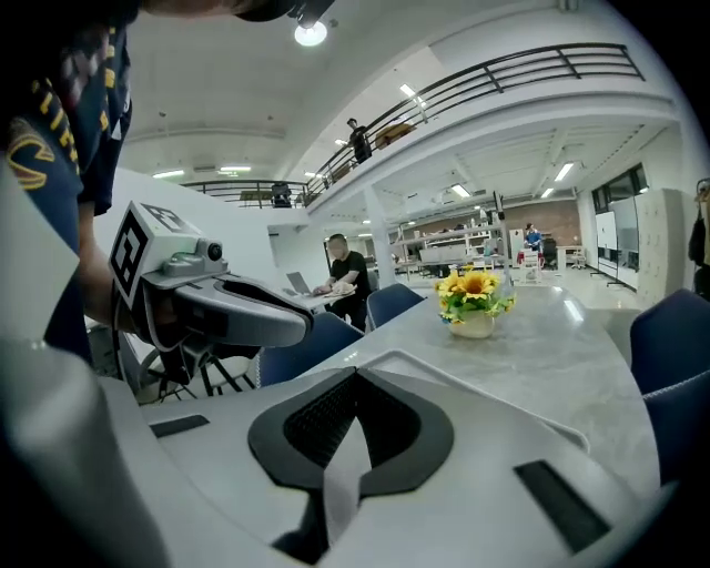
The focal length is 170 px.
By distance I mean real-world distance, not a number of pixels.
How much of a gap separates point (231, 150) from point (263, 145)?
102.4 centimetres

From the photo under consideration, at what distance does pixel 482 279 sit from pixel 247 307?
459 mm

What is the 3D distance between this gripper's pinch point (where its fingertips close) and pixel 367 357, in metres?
0.333

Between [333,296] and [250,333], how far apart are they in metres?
1.247

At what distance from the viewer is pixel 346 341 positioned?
0.598 meters

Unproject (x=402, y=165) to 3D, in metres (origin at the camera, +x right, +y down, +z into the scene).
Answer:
(0.763, -1.989, 2.373)

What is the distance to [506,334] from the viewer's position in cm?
33.8

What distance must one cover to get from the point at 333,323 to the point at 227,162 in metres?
6.707

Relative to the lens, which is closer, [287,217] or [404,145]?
[404,145]

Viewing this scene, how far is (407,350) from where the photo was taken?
0.409m

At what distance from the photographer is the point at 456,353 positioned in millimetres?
338

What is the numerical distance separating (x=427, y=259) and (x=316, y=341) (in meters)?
2.643

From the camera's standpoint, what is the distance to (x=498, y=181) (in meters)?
2.953

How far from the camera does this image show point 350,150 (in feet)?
10.703

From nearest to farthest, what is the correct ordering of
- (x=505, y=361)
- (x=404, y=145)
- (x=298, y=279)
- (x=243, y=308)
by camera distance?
(x=243, y=308), (x=505, y=361), (x=298, y=279), (x=404, y=145)

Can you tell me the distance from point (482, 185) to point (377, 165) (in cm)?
275.7

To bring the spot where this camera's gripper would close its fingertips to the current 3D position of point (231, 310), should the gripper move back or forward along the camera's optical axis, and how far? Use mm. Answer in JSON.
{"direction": "back", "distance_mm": 22}

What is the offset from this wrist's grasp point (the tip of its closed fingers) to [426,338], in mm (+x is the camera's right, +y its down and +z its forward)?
(204, 96, 330)

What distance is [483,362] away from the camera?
0.279 m

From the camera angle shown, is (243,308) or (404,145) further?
(404,145)

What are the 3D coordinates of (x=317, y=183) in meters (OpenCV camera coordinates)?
(-1.162, -3.115, 4.567)

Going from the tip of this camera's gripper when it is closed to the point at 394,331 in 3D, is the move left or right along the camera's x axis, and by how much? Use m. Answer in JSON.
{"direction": "right", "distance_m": 0.134}

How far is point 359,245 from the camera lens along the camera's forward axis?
571.0 centimetres

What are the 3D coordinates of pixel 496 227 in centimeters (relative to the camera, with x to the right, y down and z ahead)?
(185.5, -76.5, 176.4)

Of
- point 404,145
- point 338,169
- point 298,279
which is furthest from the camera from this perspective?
point 338,169

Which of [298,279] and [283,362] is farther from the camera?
[298,279]

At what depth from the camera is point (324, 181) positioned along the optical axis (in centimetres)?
405.9
